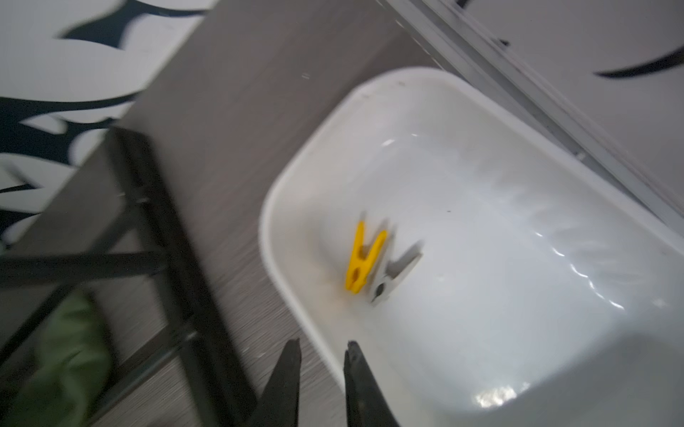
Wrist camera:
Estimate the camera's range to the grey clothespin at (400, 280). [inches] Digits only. 7.7
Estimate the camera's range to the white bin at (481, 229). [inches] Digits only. 7.1
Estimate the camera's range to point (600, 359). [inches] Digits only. 5.9
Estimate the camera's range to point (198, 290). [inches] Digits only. 9.9
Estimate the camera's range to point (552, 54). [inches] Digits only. 7.2
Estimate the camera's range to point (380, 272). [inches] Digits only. 7.9
